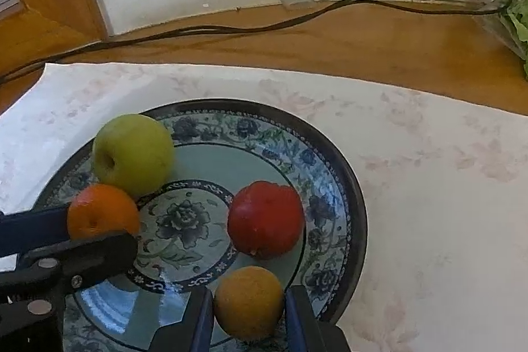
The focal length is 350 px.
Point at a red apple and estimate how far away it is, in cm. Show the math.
Location: (264, 213)
Edges: (228, 213), (303, 227)
Apparent size = √((303 − 228)² + (227 − 213)²) = 76 px
Physical size ≈ 3.1 cm
Distance = focal length × physical size / apparent size = 350 × 3.1 / 76 = 14.3 cm
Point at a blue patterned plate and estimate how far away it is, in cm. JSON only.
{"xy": [229, 143], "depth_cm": 20.4}
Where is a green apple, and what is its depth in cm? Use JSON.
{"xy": [135, 149], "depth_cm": 16.1}
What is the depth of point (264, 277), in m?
0.122
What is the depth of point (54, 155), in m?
0.232
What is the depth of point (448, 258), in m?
0.149
